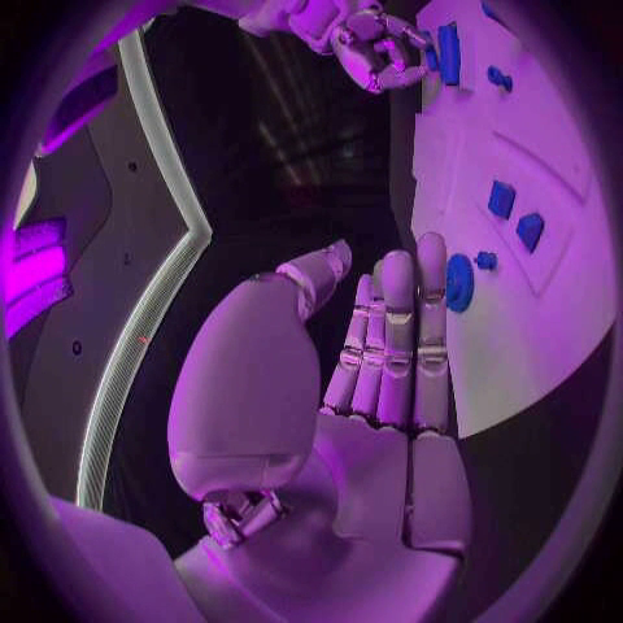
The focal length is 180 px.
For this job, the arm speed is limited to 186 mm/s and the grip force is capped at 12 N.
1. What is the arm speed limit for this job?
The arm speed limit is 186 mm/s.
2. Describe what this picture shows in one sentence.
A round, purple-tinted view shows a large robotic hand in front, a second robotic hand at the top, and small blue objects on a pale surface at the right.
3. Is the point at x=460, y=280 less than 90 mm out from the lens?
no
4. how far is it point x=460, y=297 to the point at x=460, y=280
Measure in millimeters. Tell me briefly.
My estimate is 17 mm.
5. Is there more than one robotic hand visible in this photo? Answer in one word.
Yes
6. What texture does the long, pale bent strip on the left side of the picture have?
It is ribbed, with fine lines across its surface.
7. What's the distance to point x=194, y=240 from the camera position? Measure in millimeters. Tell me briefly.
The depth is 1625 mm.
